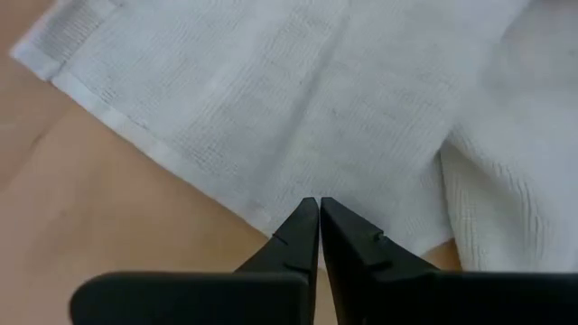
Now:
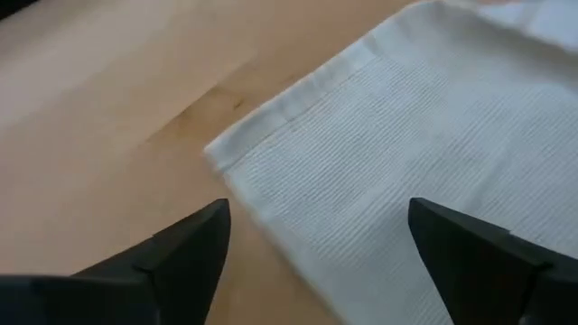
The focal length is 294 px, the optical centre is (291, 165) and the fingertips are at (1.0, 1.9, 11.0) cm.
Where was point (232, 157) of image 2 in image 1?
[56, 58]
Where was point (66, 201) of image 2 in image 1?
out of view
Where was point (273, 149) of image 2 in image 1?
[106, 43]
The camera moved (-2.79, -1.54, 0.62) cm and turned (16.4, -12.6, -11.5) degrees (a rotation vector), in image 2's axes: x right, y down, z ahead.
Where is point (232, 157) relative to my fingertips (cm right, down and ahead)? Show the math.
Match in image 1: (56, 58)
Lens distortion: small
Without the rotation = (56, 58) rotated by (-16.4, 12.6, 11.5) degrees = (172, 123)
Disparity in x = 172 - 232 = -60 px
Pixels from centre = 172 - 291 = -119 px
Depth = (focal length · move right - pixels from centre · move ahead) / disparity = (294 · (-2.79) - (-119) · 0.62) / (-60) = (-820.26 - (-73.78)) / (-60) = -746.48 / (-60) = 12.4 cm
Right of the camera = (x - centre x) · depth / focal length = (232 - 291) · 12.4 / 294 = -2.5 cm
Down from the camera = (y - centre y) · depth / focal length = (157 - 165) · 12.4 / 294 = -0.3 cm
Offset = (right, down, depth) - fingertips = (-2.5, -0.3, 12.4) - (1.0, 1.9, 11.0) = (-3.5, -2.2, 1.4) cm
Would the fingertips close on that exact spot? no
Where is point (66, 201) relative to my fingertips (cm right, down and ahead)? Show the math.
Match in image 1: out of view, so can't triangulate
Depth by eye ≈ 11.3 cm
Right of the camera ≈ -8.8 cm
Down from the camera ≈ 1.4 cm
Offset = (right, down, depth) - fingertips = (-8.8, 1.4, 11.3) - (1.0, 1.9, 11.0) = (-9.8, -0.5, 0.3) cm
Would the fingertips close on that exact spot? no
